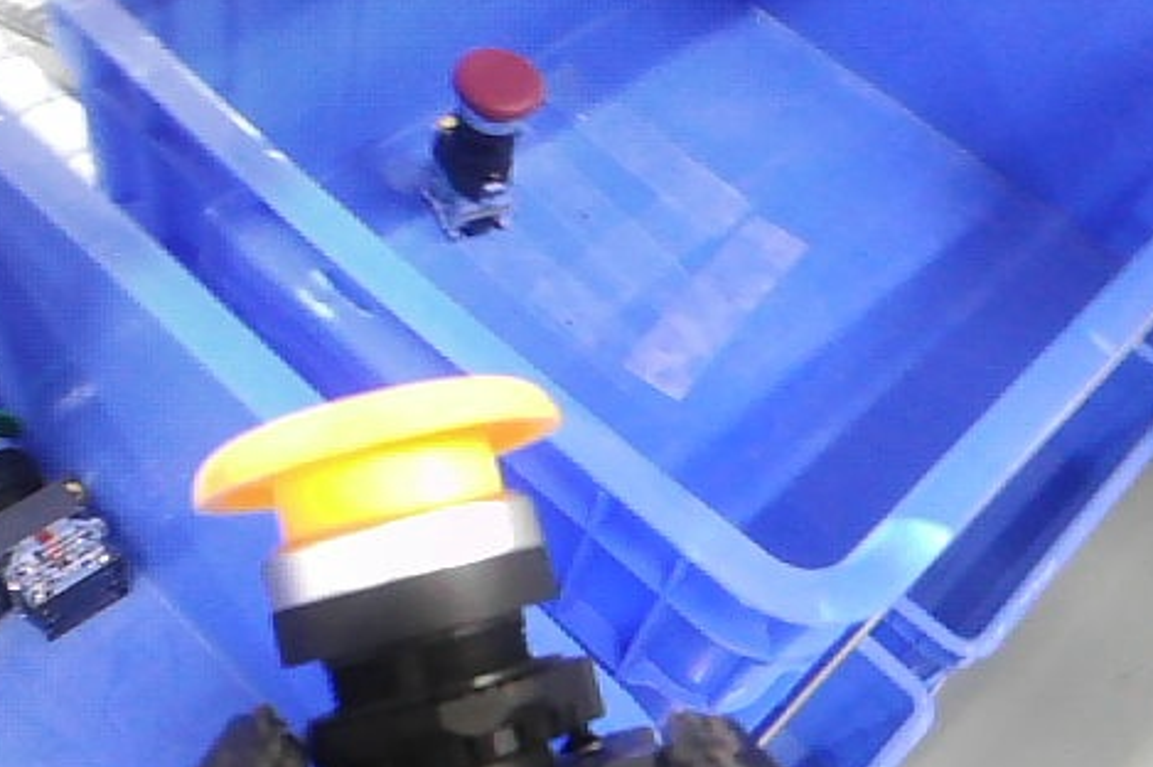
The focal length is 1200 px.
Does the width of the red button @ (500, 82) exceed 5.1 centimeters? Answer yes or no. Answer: No.
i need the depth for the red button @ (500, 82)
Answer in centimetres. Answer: 49.6 centimeters.
